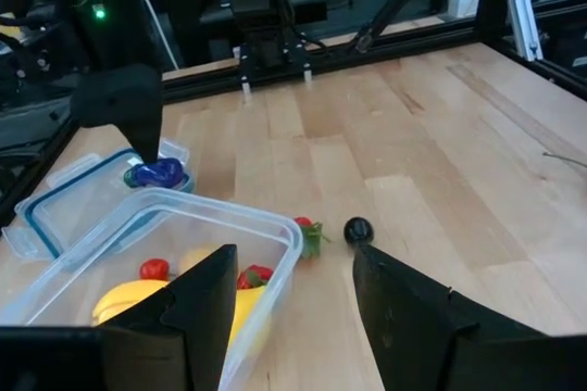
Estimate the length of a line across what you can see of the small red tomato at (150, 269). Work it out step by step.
Real size ≈ 2.5 cm
Endpoints: (139, 269), (167, 269)
Size in the image = 167 - 139 = 28 px
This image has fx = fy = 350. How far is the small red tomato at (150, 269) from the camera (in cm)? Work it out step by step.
Depth = focal length * real size / size in the image = 350 * 2.5 / 28 = 31.2 cm
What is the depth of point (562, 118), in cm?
39.4
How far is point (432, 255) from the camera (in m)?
0.286
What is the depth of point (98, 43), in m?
0.281
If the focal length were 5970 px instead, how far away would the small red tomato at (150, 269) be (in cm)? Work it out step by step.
Depth = focal length * real size / size in the image = 5970 * 2.5 / 28 = 533.0 cm
